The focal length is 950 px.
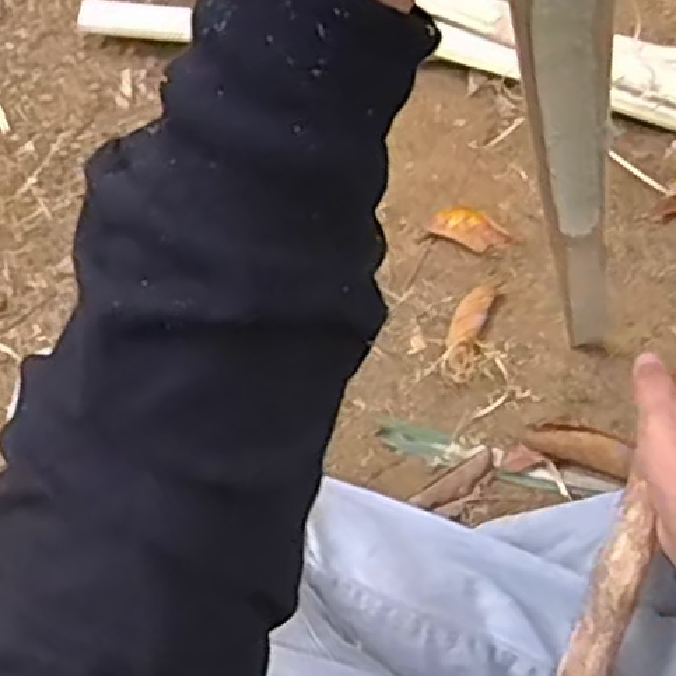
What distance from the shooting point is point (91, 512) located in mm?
232

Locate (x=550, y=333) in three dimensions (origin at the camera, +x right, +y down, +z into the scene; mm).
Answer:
(170, -3, 739)

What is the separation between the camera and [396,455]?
72.4 cm

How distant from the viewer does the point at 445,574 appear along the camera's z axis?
539 mm

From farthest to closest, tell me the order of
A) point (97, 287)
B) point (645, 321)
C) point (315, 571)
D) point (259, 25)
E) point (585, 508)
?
point (645, 321) → point (585, 508) → point (315, 571) → point (97, 287) → point (259, 25)

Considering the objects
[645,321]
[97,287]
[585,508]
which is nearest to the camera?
[97,287]

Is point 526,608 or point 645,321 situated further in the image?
point 645,321

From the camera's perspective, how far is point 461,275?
762 mm

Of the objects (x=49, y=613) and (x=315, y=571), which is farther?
(x=315, y=571)

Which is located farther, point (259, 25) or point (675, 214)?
point (675, 214)

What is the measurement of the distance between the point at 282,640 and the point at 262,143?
1.091 feet

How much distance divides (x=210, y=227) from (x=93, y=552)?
0.274 ft

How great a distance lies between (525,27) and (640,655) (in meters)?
0.414

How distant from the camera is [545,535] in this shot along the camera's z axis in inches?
25.69

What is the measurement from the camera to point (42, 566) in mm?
236

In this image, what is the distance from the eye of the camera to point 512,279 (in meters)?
0.757

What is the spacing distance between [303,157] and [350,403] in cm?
55.4

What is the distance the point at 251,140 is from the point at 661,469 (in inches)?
14.18

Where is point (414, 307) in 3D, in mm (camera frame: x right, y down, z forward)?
(63, -25, 758)

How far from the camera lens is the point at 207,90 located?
20.6 cm

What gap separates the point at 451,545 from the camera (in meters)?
0.558

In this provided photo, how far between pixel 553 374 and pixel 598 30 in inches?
18.03

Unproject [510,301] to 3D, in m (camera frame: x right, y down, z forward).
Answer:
(0.140, -0.029, 0.751)
